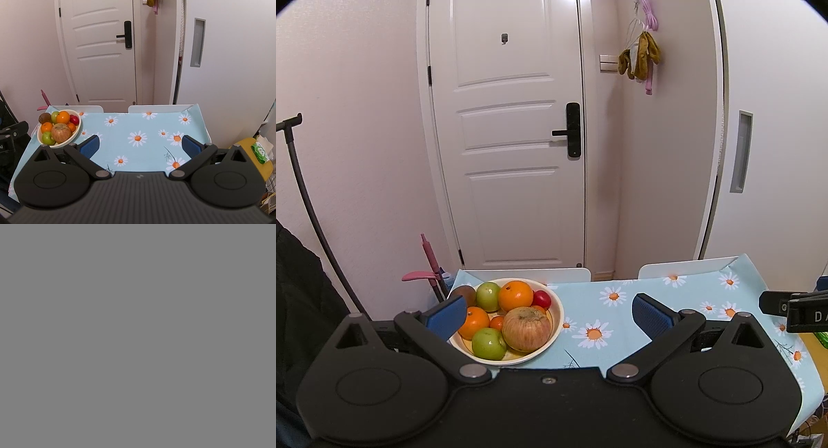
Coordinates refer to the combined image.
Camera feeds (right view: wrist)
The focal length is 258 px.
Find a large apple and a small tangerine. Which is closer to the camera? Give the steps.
Large apple: at (527, 328), depth ≈ 33.9 cm
Small tangerine: at (497, 322), depth ≈ 39.0 cm
Comparison: 33.9 < 39.0
Closer to the camera: large apple
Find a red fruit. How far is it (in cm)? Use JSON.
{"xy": [542, 299], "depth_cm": 44.0}
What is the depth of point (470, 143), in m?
1.207
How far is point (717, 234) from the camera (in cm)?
55.1
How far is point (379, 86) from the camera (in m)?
0.716
